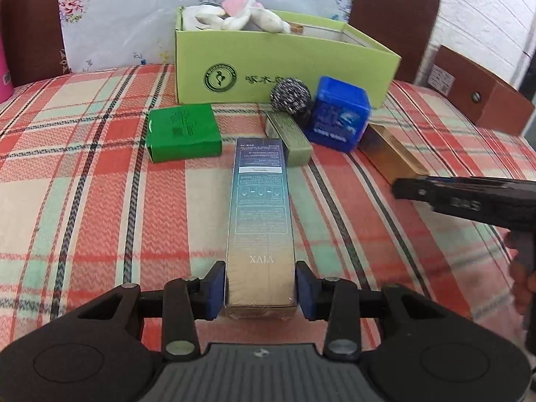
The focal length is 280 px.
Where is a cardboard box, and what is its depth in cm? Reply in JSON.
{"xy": [261, 258], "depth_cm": 14.3}
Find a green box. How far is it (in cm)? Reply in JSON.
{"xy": [220, 67], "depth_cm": 26.1}
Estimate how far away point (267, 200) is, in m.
0.17
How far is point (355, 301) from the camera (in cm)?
8.3
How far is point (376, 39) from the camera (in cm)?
42.3
